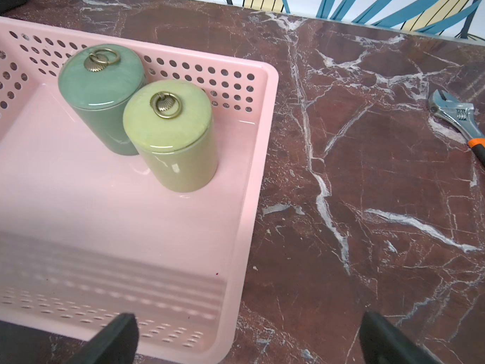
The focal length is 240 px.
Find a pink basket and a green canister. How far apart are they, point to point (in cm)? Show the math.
Pink basket: at (58, 241), depth ≈ 25.2 cm
Green canister: at (102, 76), depth ≈ 22.2 cm
Offset in the image plane ≈ 16.5 cm
Depth offset = 25.2 - 22.2 = 3.0 cm
Total distance = √(offset in the image plane² + depth offset²) = √(16.5² + 3.0²) = 16.8 cm
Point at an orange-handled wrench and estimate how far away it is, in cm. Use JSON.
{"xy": [456, 111], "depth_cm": 33.0}
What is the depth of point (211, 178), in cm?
28.3
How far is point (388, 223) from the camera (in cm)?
27.6
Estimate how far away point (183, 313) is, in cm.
23.0
